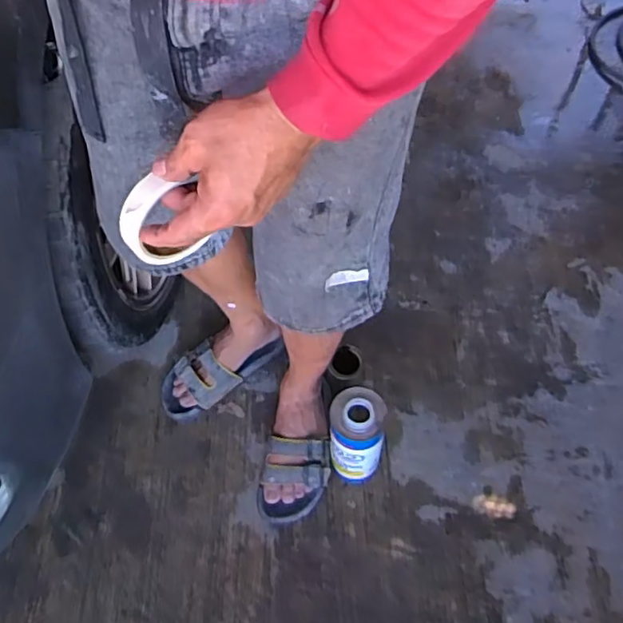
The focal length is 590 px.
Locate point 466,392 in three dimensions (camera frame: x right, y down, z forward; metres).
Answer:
(0.287, 0.150, 1.095)

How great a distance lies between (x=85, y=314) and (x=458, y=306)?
711 millimetres

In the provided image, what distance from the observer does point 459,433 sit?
1.05 meters

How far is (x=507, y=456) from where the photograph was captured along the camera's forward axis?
1027 millimetres

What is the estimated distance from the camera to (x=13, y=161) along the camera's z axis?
1.991 ft

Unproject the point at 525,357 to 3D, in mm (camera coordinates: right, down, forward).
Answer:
(409, 88, 1129)

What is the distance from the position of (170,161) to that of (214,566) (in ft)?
2.41

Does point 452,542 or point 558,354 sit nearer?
point 452,542

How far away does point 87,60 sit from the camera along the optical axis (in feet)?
1.73

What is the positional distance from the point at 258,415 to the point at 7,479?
446mm

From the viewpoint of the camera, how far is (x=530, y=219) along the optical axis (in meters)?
1.29

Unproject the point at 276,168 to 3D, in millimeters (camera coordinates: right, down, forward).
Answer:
(-24, -98, 407)

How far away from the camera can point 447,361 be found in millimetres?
1131

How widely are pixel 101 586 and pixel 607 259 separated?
1127 mm

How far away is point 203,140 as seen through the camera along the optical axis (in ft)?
1.31

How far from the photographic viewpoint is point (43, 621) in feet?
3.00

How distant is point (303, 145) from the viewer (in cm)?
40.2

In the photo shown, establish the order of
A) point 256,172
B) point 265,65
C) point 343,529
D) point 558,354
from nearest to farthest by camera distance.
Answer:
point 256,172 → point 265,65 → point 343,529 → point 558,354

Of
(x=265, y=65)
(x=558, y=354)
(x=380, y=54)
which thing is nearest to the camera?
(x=380, y=54)

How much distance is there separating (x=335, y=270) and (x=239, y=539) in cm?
55.3

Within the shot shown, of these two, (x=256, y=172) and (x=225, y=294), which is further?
(x=225, y=294)

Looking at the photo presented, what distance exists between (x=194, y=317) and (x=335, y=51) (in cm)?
88.0

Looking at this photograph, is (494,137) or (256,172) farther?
(494,137)
